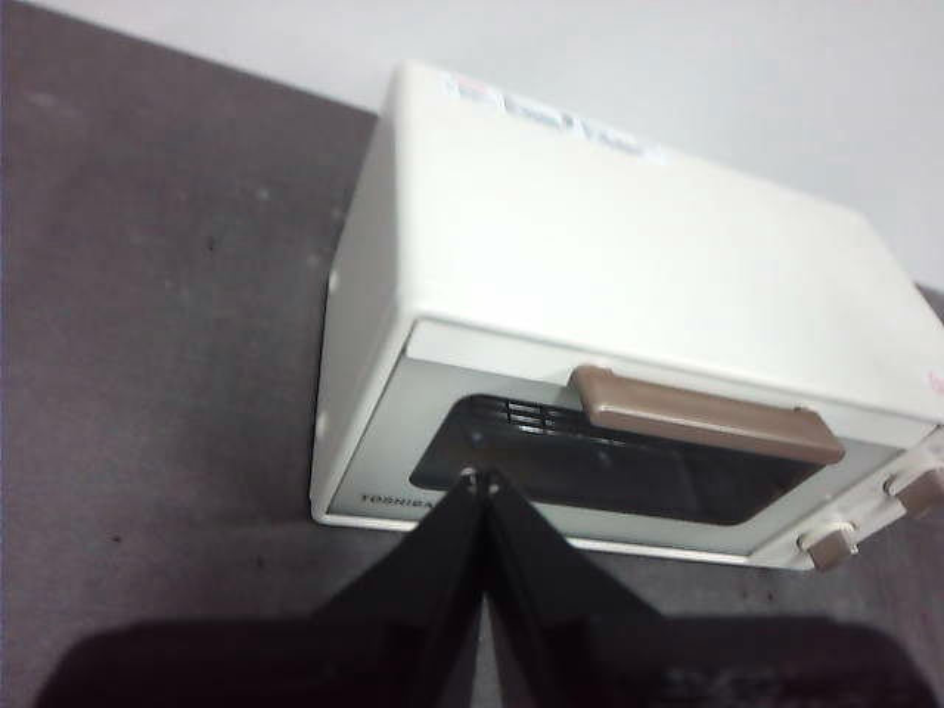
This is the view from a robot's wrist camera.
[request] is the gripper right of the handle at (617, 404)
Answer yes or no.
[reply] No
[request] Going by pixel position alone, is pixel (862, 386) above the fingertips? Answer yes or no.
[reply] Yes
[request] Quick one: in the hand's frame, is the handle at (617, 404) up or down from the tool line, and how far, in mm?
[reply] Down 43 mm
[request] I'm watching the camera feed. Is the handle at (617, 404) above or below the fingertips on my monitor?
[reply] Above
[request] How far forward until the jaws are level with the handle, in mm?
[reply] 142 mm
